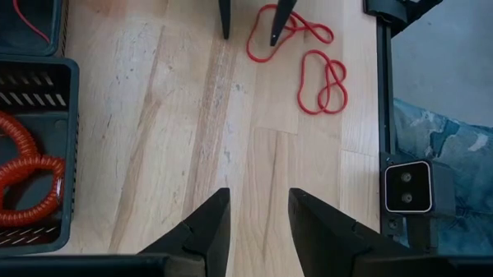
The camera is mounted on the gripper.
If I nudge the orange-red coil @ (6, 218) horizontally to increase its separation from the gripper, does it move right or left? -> left
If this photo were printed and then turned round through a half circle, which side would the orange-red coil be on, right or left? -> right
